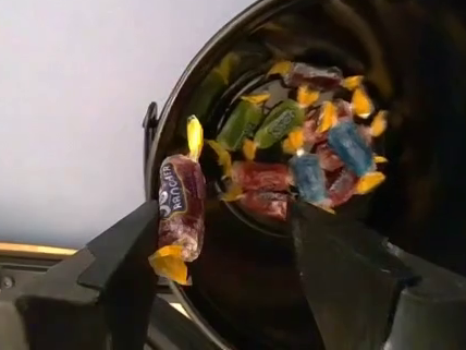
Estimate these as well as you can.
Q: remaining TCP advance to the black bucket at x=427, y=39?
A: roughly 0.066 m
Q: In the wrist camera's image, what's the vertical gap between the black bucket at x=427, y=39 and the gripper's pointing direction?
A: 0.051 m up
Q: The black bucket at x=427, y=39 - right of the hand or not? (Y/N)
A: Y
